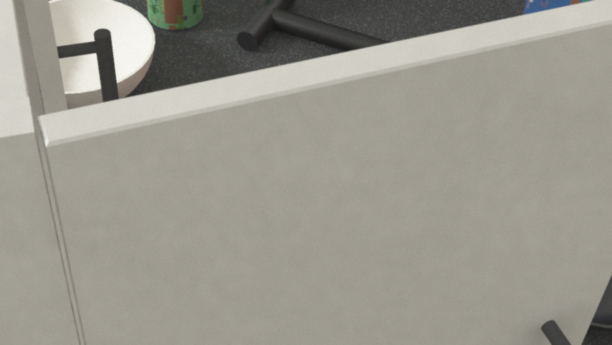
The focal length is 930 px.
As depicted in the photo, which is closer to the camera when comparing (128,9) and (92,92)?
(92,92)

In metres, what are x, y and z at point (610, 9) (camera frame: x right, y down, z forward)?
(0.108, -0.057, 0.331)

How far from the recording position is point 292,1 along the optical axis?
3.688 feet

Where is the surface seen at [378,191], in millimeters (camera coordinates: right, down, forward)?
(27, 7, 341)

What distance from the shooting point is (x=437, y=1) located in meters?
1.16

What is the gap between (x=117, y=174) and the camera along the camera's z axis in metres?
0.29

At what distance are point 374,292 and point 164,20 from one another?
0.75 metres

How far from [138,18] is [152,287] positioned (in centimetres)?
72.5

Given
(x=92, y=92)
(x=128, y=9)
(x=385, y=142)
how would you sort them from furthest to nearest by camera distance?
(x=128, y=9), (x=92, y=92), (x=385, y=142)

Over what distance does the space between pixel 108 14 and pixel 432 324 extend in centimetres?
71.5

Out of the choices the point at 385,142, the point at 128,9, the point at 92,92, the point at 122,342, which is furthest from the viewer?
the point at 128,9

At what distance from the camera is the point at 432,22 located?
1131 mm

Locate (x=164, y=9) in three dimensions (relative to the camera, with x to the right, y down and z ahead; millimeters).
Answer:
(-161, -186, 1068)

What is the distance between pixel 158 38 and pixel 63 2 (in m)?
0.12

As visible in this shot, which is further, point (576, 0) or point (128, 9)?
point (128, 9)

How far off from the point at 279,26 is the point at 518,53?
0.79 meters

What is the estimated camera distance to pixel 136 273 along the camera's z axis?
1.056 feet

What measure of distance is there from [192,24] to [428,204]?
2.554 ft

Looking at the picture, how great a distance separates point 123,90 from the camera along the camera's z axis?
0.95 m

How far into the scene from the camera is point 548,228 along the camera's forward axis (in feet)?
1.32

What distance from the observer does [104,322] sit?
333mm

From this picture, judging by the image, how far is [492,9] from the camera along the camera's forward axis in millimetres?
1156
